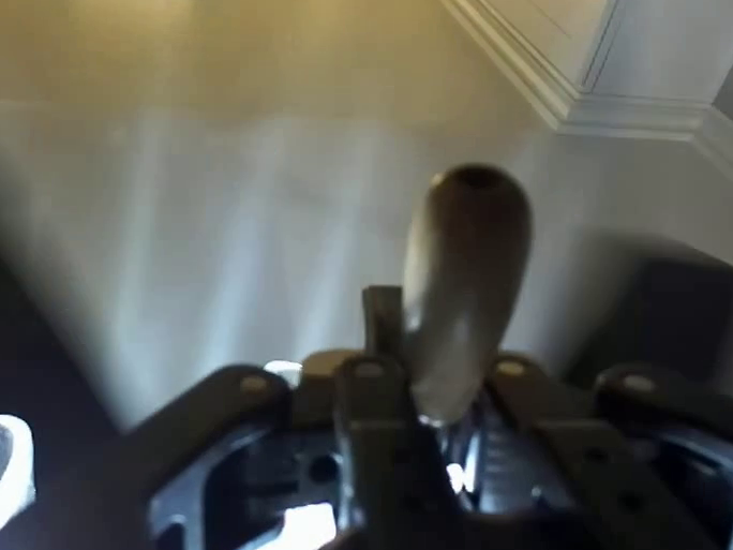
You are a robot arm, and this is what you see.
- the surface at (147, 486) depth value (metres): 0.097
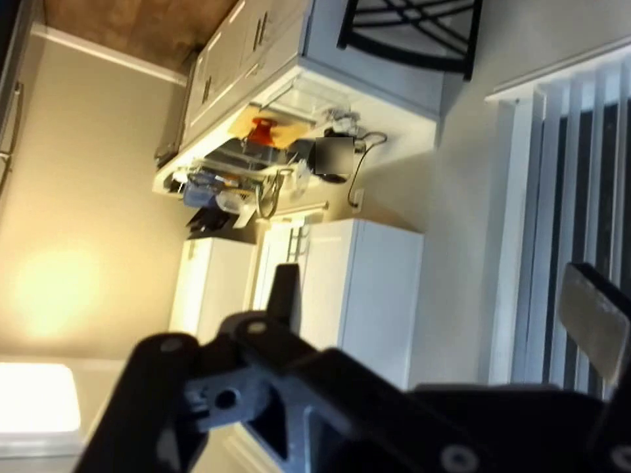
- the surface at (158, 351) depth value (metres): 0.107
